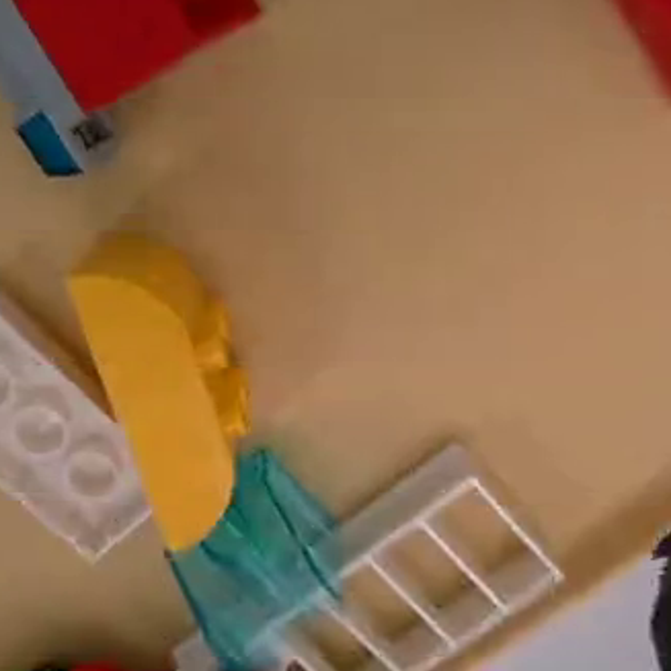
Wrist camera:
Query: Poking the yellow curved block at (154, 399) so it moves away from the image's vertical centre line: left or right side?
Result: Right
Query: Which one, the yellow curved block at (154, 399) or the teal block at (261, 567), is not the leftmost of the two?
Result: The teal block
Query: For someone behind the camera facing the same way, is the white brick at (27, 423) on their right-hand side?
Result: No
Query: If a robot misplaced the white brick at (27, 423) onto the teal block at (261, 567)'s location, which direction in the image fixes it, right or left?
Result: Left
